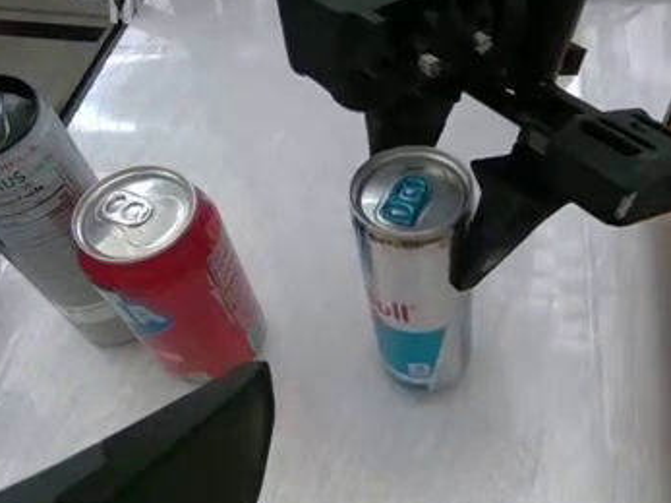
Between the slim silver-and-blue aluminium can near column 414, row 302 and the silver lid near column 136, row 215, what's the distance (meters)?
0.126
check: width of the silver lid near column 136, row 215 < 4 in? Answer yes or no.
Yes
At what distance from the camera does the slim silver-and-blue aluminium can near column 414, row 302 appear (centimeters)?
27.0
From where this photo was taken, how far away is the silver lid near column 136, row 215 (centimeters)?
27.0
